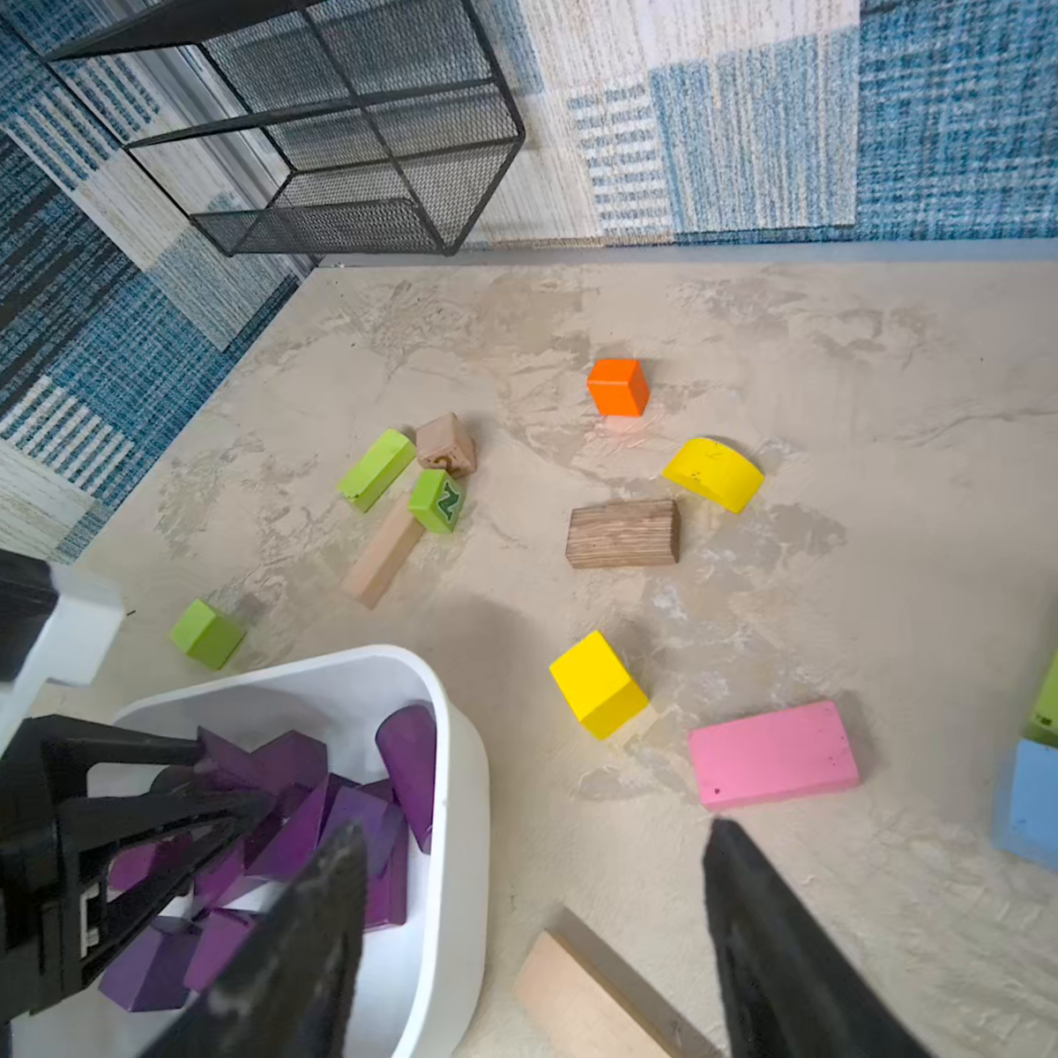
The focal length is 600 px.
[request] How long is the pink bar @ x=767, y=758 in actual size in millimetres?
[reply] Around 60 millimetres, longest side.
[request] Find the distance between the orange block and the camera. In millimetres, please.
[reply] Roughly 371 millimetres.
